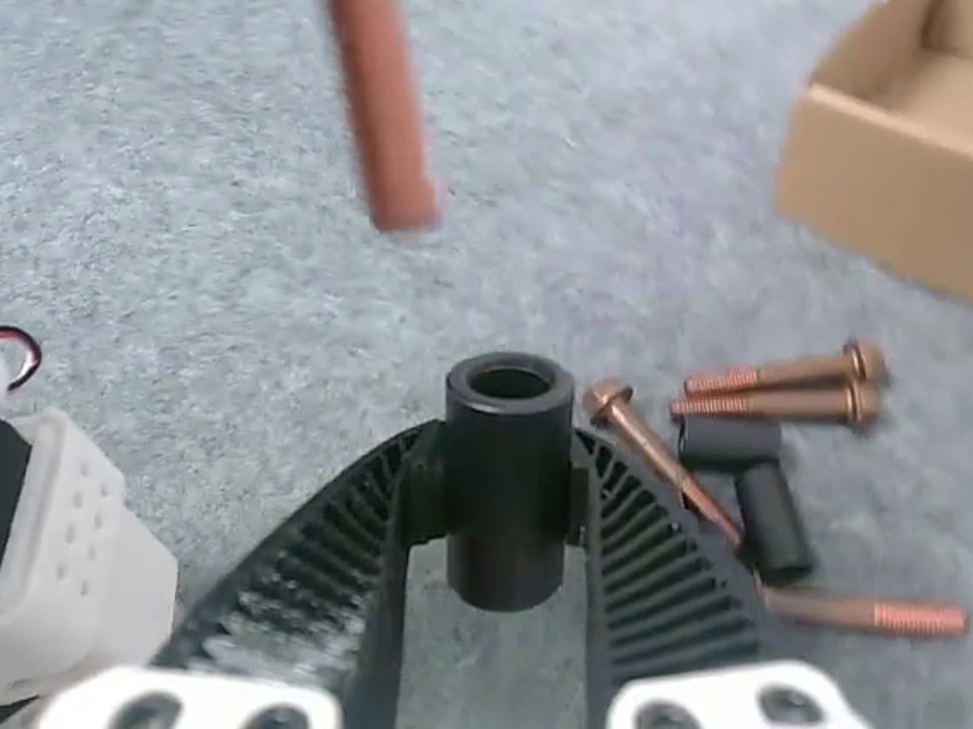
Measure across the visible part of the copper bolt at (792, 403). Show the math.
True span ≈ 7.3 cm
Opposite edges: (671, 403), (879, 403)
Span in pixels = 879 - 671 = 208 px
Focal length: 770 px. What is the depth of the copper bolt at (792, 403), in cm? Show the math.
Distance from the camera = focal length × true span / span in pixels = 770 × 7.3 / 208 = 27.0 cm
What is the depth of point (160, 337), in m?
0.321
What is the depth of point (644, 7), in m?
0.480
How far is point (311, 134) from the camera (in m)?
0.407
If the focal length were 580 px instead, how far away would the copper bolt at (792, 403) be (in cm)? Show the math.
Distance from the camera = focal length × true span / span in pixels = 580 × 7.3 / 208 = 20.4 cm
